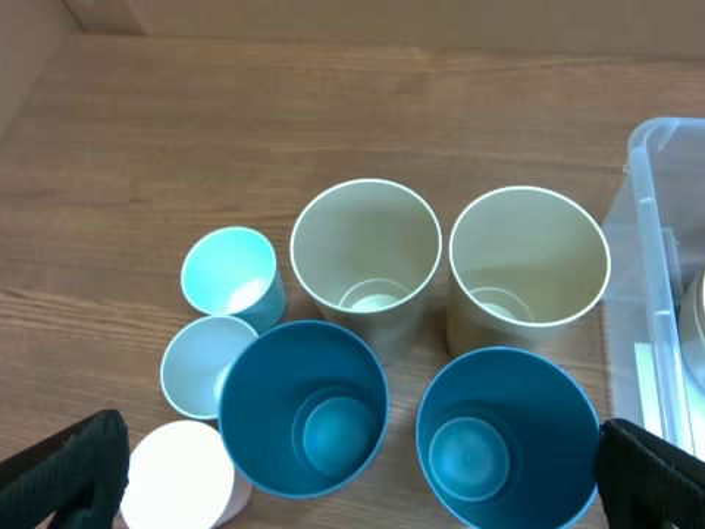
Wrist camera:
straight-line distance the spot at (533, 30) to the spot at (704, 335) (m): 0.38
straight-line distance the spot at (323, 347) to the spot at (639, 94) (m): 0.47
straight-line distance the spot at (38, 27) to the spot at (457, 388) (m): 0.69
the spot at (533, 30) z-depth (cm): 54
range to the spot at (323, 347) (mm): 296
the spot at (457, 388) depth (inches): 11
